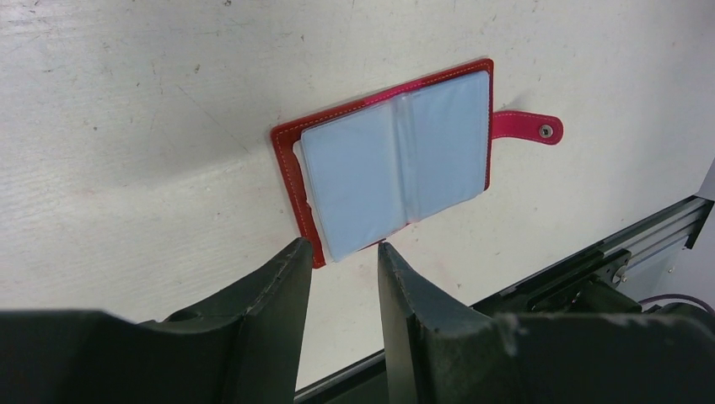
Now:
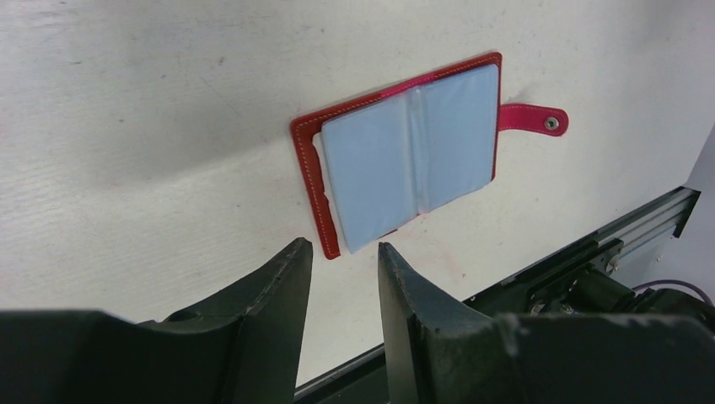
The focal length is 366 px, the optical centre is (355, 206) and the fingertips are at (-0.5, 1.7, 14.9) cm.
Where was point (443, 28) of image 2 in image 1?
[430, 34]
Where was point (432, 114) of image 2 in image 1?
[420, 122]
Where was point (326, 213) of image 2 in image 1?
[309, 221]
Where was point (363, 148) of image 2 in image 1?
[347, 156]
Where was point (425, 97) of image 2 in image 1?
[411, 104]
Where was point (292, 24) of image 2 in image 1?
[271, 32]
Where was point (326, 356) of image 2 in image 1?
[317, 365]
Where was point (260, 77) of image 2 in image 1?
[238, 84]
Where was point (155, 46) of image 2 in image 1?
[128, 54]
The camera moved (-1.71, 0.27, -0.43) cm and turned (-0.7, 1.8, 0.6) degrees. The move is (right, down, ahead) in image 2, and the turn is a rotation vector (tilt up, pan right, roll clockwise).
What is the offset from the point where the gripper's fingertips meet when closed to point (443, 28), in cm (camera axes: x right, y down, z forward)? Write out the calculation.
In image 1: (430, 34)
Lens distortion: small
Without the rotation = (430, 34) rotated by (0.7, -1.8, -0.6) degrees = (417, 29)
Parallax in x = 417 − 443 = -26 px
Pixels from centre = 417 − 355 = 62 px
Depth = (focal length × move right − pixels from centre × move ahead) ÷ parallax = (366 × (-1.71) − 62 × (-0.43)) ÷ (-26) = (-625.86 − (-26.66)) ÷ (-26) = -599.2 ÷ (-26) = 23.0 cm
Right of the camera = (x − centre x) × depth ÷ focal length = (443 − 355) × 23.0 ÷ 366 = 5.5 cm
Down from the camera = (y − centre y) × depth ÷ focal length = (28 − 206) × 23.0 ÷ 366 = -11.2 cm
Offset = (right, down, depth) − fingertips = (5.5, -11.2, 23.0) − (-0.5, 1.7, 14.9) = (6.0, -12.9, 8.1) cm
Between the fingers? no
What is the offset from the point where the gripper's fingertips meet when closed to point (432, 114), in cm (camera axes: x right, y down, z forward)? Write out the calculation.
In image 1: (420, 122)
Lens distortion: small
Without the rotation = (420, 122) rotated by (0.7, -1.8, -0.6) degrees = (407, 117)
Parallax in x = 407 − 432 = -25 px
Pixels from centre = 407 − 355 = 52 px
Depth = (focal length × move right − pixels from centre × move ahead) ÷ parallax = (366 × (-1.71) − 52 × (-0.43)) ÷ (-25) = (-625.86 − (-22.36)) ÷ (-25) = -603.5 ÷ (-25) = 24.1 cm
Right of the camera = (x − centre x) × depth ÷ focal length = (432 − 355) × 24.1 ÷ 366 = 5.1 cm
Down from the camera = (y − centre y) × depth ÷ focal length = (114 − 206) × 24.1 ÷ 366 = -6.1 cm
Offset = (right, down, depth) − fingertips = (5.1, -6.1, 24.1) − (-0.5, 1.7, 14.9) = (5.6, -7.8, 9.2) cm
Between the fingers? no
